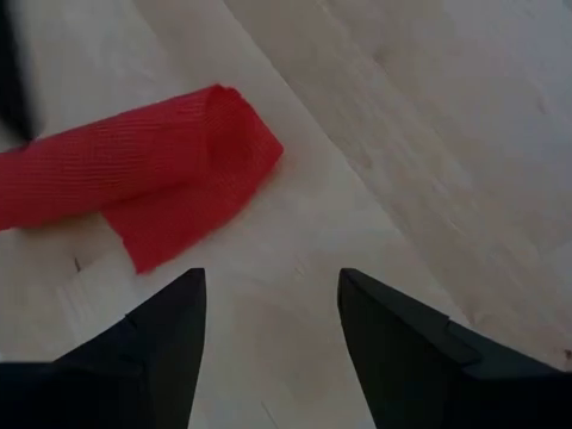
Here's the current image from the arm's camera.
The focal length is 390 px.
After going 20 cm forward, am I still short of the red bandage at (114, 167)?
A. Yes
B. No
B
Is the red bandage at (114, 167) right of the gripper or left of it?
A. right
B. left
B
